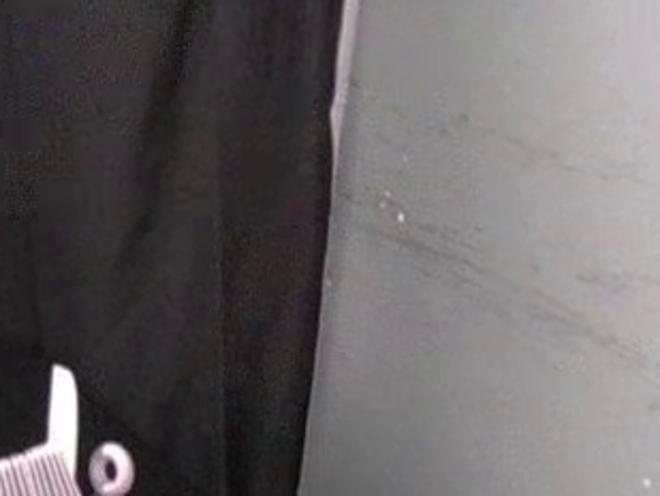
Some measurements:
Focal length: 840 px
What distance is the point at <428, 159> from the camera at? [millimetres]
834 millimetres

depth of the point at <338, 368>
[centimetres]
96.5 centimetres

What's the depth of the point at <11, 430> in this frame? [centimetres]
73.3 centimetres

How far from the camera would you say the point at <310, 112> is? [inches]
34.4 inches

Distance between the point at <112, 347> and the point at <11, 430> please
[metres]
0.204 metres

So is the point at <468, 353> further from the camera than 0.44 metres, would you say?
yes

